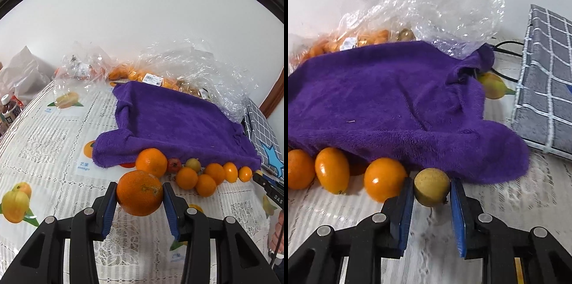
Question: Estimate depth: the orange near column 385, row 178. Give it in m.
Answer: about 0.122 m

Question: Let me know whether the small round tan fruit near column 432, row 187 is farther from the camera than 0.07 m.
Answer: yes

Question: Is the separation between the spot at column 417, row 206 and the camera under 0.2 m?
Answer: yes

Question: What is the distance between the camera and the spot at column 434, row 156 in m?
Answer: about 0.132 m

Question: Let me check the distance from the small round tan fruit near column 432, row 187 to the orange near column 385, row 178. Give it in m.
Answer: about 0.035 m

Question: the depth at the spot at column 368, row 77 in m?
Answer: about 0.256 m

